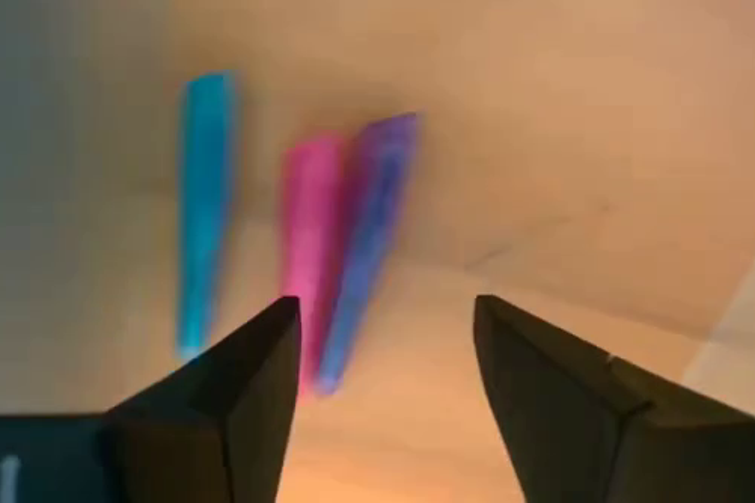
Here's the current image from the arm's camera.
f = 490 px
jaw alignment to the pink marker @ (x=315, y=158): left by 18 mm, up by 32 mm
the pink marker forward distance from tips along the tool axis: 25 mm
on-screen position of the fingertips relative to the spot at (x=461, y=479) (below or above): above
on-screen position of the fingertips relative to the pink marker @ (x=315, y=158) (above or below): below
